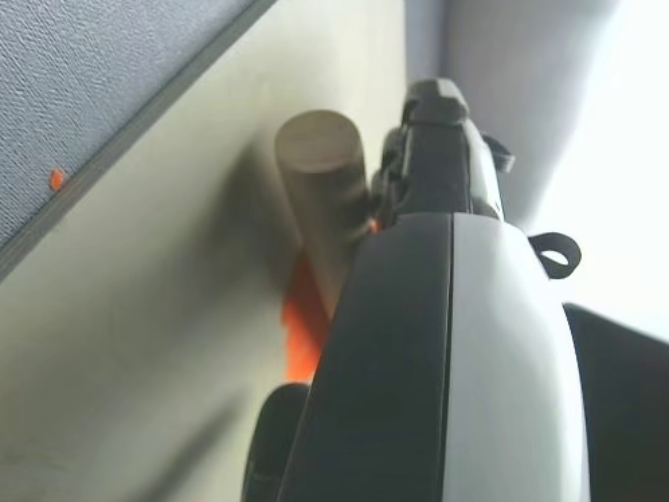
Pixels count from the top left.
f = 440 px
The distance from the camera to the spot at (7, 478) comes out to 9.5 cm.
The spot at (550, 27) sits 26.3 cm from the camera.
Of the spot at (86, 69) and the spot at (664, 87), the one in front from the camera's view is the spot at (86, 69).
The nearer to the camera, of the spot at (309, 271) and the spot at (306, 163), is the spot at (306, 163).
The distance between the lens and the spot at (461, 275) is 6.7 cm.
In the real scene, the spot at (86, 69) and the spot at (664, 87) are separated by 32.5 cm, point to point.
